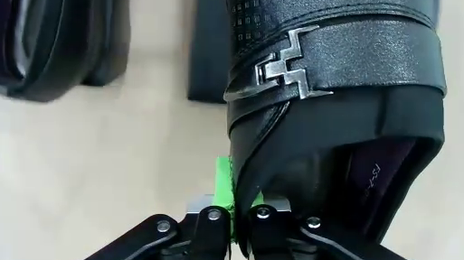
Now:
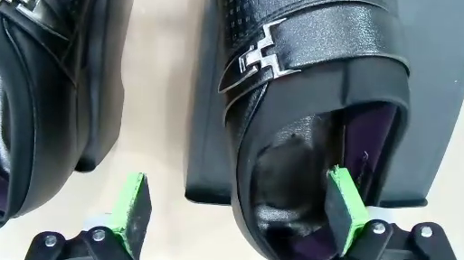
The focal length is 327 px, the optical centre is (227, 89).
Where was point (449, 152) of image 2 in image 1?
hidden
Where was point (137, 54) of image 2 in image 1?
out of view
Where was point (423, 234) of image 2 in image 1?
on the gripper
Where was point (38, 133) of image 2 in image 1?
[65, 9]
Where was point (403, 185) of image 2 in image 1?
hidden
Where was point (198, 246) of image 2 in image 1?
[201, 181]
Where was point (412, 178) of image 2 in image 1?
hidden
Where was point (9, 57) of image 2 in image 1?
out of view
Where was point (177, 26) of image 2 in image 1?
out of view
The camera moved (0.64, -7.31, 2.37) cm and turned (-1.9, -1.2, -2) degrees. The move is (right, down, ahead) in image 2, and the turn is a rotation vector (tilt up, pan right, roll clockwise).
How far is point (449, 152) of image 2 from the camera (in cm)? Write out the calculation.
Match in image 1: hidden, so can't triangulate
Depth by eye ≈ 30.4 cm
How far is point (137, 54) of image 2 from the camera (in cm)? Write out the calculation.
Match in image 1: out of view, so can't triangulate
Depth by eye ≈ 27.8 cm
